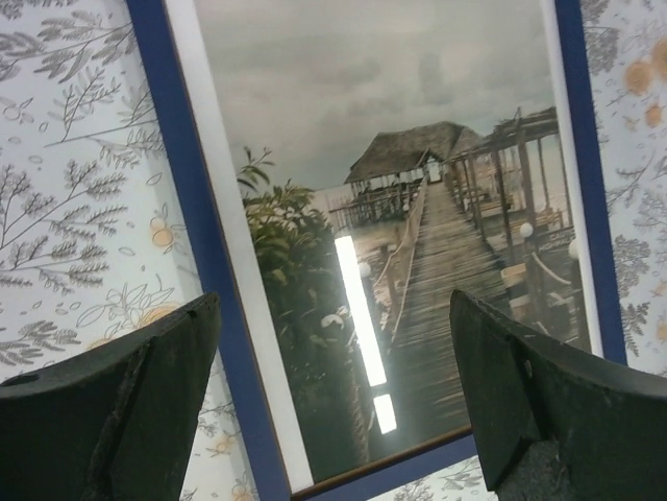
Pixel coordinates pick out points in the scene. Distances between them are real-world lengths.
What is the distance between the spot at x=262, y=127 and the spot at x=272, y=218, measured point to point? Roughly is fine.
62mm
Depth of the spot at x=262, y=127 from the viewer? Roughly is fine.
279mm
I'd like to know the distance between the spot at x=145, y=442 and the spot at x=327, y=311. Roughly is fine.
213mm
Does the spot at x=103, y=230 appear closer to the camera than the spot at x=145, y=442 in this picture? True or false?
False
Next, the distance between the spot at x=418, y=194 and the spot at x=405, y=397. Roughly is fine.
160mm
